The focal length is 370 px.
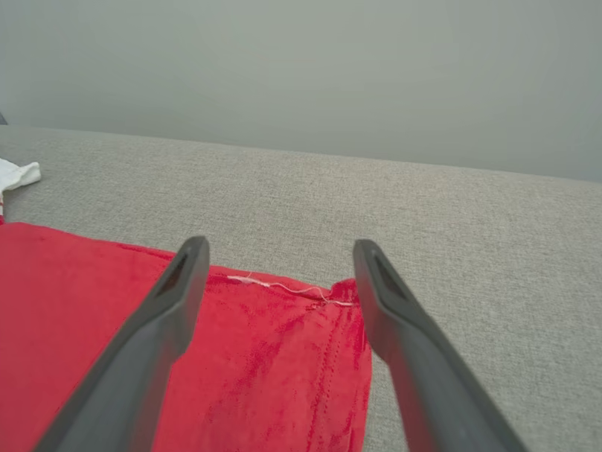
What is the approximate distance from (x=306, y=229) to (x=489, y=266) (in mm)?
122

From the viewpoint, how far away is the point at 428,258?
10.00 inches

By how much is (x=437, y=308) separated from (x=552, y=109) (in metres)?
0.37

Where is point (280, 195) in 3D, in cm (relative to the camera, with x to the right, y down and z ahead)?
(-1.8, -2.5, 30.1)

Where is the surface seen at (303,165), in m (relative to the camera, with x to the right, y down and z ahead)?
(0.001, -0.058, 0.350)

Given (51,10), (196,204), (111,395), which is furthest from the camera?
(51,10)

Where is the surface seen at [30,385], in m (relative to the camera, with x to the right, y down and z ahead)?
(-0.139, 0.082, 0.176)

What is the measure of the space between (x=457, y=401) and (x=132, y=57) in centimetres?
61.5

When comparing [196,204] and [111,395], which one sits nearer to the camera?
[111,395]

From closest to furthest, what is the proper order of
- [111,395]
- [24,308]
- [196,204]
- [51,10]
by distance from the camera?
[111,395] → [24,308] → [196,204] → [51,10]

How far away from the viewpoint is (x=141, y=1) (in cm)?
46.7

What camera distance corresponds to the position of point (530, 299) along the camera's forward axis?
23.3cm

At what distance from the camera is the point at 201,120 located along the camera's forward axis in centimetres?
58.4

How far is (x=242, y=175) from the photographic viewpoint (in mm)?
325

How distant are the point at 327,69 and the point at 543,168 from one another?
314 mm

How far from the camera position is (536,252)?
26.4cm

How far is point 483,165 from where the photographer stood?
52.6 cm

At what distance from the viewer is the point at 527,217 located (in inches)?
11.62

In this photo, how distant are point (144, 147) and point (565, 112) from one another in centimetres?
48.5

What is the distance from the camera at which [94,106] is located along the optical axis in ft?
2.04

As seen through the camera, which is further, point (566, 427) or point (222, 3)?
point (222, 3)

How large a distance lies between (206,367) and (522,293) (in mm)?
192

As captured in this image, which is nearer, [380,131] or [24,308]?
[24,308]
